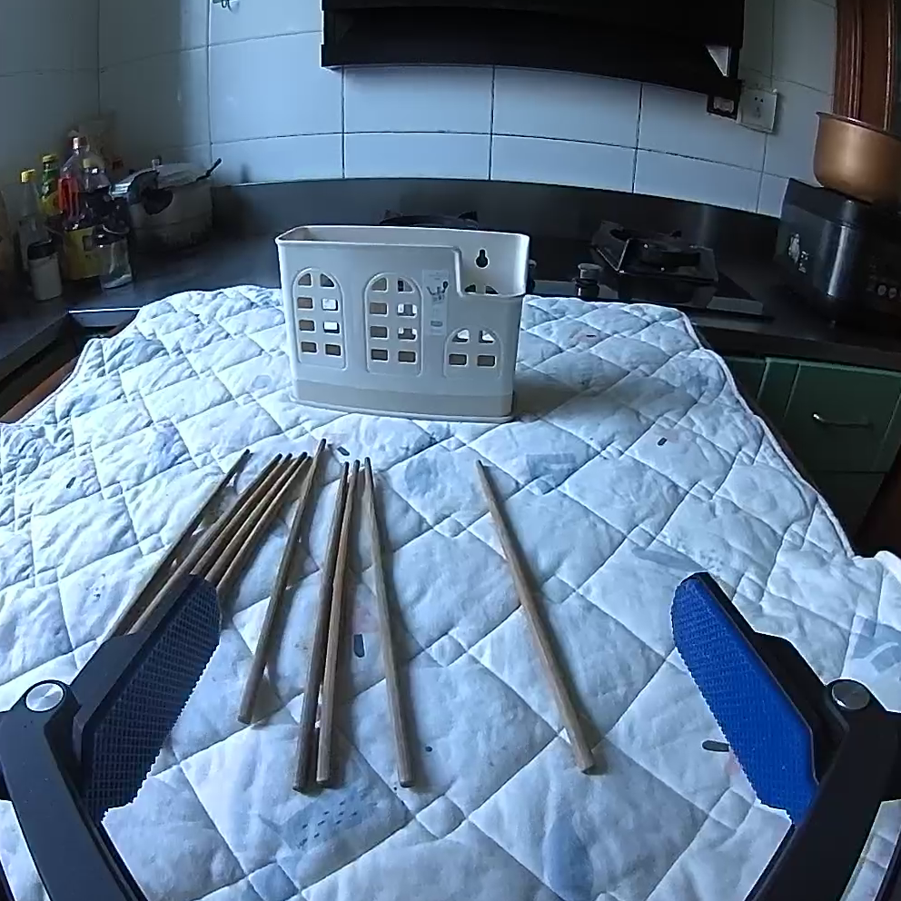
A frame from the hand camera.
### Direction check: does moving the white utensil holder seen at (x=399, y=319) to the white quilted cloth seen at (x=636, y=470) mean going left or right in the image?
Right.

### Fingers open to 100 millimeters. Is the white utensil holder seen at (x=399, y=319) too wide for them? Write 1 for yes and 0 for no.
1

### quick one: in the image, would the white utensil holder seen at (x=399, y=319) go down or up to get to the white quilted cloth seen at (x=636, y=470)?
Down.

